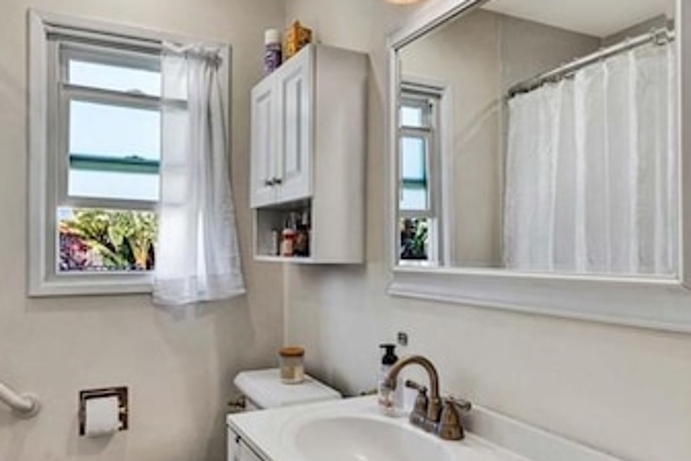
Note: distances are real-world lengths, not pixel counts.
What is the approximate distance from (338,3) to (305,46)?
237mm

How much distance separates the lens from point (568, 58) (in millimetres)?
1118

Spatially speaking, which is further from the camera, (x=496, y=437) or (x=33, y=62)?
(x=33, y=62)

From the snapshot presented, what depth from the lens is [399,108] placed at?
1621 mm

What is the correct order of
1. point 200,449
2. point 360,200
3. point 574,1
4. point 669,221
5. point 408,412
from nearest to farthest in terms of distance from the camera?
point 669,221, point 574,1, point 408,412, point 360,200, point 200,449

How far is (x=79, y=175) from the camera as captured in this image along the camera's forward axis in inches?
82.4

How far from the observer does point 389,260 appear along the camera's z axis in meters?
1.64

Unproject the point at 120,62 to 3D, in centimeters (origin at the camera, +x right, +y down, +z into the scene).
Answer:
(-91, -68, 217)

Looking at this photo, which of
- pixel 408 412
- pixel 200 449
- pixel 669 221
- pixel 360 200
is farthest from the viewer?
pixel 200 449

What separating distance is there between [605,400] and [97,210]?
1891 mm

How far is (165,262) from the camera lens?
6.88ft

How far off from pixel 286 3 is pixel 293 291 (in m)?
1.26

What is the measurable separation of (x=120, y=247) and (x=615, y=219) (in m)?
1.83

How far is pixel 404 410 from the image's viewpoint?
4.77ft

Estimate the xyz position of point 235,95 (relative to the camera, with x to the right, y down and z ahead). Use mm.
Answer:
(-472, -574, 2302)

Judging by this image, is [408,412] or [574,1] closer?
[574,1]

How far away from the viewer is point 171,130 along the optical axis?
83.9 inches

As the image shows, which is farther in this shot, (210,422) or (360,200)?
(210,422)

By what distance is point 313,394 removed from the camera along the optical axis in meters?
1.84

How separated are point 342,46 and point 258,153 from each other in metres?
0.51

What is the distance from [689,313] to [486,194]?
0.53m

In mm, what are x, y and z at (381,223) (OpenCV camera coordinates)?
(112, -23, 1721)

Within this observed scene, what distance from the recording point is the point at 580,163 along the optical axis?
3.59ft
